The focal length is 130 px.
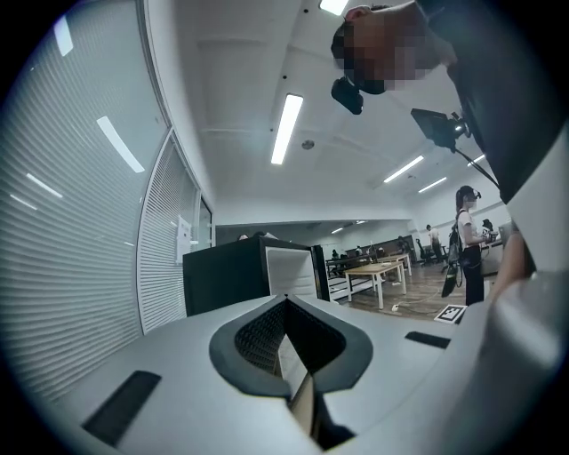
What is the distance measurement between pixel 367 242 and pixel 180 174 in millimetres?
5658

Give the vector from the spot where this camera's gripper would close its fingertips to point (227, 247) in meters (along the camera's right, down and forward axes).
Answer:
(-0.145, -0.010, 0.199)

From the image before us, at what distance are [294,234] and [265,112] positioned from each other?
3.204 metres

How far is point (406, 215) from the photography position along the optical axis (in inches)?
189.64

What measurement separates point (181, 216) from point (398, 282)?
16.637 feet

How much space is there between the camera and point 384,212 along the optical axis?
4.386 meters

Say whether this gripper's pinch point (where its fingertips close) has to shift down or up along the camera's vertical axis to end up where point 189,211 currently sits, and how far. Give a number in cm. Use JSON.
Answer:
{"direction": "up", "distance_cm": 27.5}

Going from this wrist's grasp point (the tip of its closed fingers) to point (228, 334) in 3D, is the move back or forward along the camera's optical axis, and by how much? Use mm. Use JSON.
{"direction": "back", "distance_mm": 55}

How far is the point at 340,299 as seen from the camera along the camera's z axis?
3014 mm

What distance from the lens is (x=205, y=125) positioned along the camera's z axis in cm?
177.2

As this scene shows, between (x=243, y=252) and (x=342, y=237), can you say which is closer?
(x=243, y=252)

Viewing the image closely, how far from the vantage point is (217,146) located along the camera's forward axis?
2292 millimetres

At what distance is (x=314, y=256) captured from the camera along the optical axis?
62.0 cm

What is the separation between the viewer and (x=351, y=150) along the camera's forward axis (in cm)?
287.4

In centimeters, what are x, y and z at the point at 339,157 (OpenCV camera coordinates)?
(142.4, -186.5, 309.9)

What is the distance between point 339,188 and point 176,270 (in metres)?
4.329

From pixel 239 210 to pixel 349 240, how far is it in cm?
385.0

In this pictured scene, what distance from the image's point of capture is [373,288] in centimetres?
300.4

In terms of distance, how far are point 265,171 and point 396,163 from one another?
4056mm

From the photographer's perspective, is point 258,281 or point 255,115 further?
point 255,115

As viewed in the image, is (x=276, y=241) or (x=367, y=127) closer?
(x=276, y=241)

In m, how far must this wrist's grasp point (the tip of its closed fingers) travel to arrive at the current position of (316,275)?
0.537

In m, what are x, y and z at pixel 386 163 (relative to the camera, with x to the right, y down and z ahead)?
(3.113, -2.035, 3.277)

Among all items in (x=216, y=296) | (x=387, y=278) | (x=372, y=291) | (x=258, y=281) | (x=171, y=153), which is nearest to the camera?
(x=258, y=281)

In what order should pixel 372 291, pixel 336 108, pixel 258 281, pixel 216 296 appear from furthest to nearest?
pixel 372 291
pixel 336 108
pixel 216 296
pixel 258 281

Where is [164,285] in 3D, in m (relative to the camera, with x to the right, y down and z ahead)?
(-0.903, 0.423, 0.769)

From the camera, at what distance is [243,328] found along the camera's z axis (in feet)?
0.202
